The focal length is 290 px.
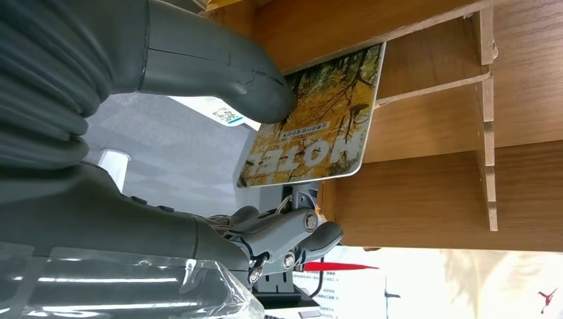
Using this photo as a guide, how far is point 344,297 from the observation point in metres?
4.782

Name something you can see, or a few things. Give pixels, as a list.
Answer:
- room key [309, 128]

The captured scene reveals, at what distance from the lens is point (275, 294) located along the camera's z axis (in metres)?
1.031
